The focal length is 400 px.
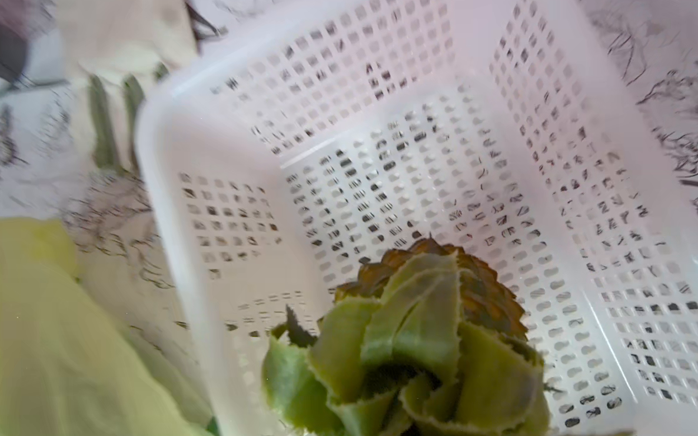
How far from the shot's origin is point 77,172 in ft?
1.38

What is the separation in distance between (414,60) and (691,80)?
0.21m

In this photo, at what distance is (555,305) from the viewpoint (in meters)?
0.28

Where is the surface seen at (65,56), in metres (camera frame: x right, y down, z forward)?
(-0.267, -0.144, 0.435)

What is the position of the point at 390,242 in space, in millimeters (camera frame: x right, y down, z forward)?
(36, 18, 318)

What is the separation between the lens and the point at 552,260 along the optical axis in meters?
0.28

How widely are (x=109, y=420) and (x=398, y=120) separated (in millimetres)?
259

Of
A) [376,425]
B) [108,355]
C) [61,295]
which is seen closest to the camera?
[376,425]

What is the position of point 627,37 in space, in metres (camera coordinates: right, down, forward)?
(0.222, -0.134, 0.289)

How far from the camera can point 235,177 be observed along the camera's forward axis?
31.5 centimetres

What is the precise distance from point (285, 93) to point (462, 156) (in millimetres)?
140

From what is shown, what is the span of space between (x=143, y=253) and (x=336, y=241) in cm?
18.1

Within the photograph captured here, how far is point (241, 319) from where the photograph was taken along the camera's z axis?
253 mm

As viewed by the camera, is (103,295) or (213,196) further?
(103,295)

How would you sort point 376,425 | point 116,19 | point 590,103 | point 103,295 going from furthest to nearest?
point 116,19, point 103,295, point 590,103, point 376,425

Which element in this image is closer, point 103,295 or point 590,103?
point 590,103

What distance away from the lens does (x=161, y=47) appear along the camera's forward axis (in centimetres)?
39.8

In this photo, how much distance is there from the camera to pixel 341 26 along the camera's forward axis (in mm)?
260

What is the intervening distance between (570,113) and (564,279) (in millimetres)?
116

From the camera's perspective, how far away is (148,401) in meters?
0.23

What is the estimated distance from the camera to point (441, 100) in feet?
1.05

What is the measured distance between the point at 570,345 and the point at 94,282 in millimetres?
411

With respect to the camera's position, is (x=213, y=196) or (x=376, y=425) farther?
(x=213, y=196)
